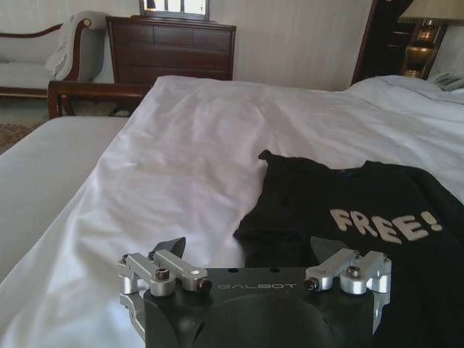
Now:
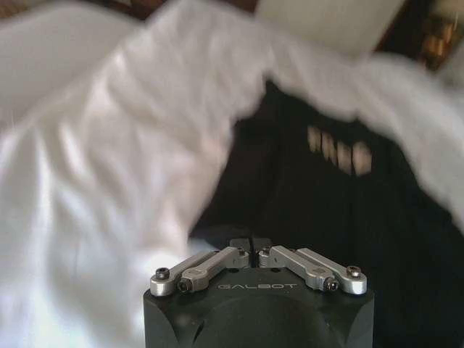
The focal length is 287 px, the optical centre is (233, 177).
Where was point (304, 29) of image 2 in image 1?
[282, 69]
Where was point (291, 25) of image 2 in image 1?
[269, 69]
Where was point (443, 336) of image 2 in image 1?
out of view
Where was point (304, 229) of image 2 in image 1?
out of view
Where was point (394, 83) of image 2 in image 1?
[394, 101]
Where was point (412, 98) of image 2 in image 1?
[422, 114]
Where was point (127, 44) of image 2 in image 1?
[103, 154]
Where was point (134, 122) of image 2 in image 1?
[108, 288]
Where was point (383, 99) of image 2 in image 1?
[393, 126]
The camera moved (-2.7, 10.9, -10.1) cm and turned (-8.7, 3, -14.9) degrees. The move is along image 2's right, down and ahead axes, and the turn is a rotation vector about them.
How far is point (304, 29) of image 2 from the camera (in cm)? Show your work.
In image 1: (282, 69)
Lens distortion: small
With the camera's turn undone = (282, 69) rotated by (8.7, -3, 14.9) degrees = (303, 34)
Disparity in y = 34 - 29 = 5 px, too small to triangulate
Depth by eye ~ 320.3 cm
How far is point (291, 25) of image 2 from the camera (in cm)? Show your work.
In image 1: (269, 69)
Lens distortion: small
With the camera's turn undone = (269, 69) rotated by (8.7, -3, 14.9) degrees = (290, 30)
Disparity in y = 30 - 25 = 5 px, too small to triangulate
Depth by eye ~ 317.3 cm
